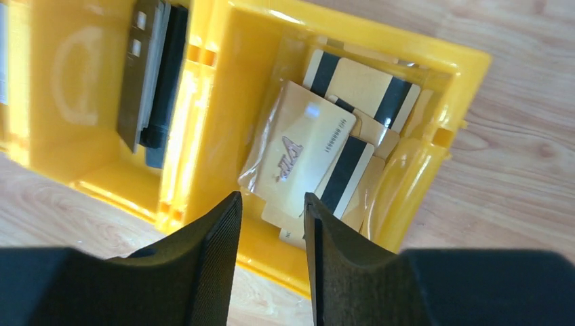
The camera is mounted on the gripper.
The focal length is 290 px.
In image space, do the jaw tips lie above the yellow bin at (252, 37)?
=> No.
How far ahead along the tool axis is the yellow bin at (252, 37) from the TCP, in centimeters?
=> The yellow bin at (252, 37) is 7 centimeters ahead.
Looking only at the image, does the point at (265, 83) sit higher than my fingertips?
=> Yes.
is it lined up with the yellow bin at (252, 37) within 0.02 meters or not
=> No
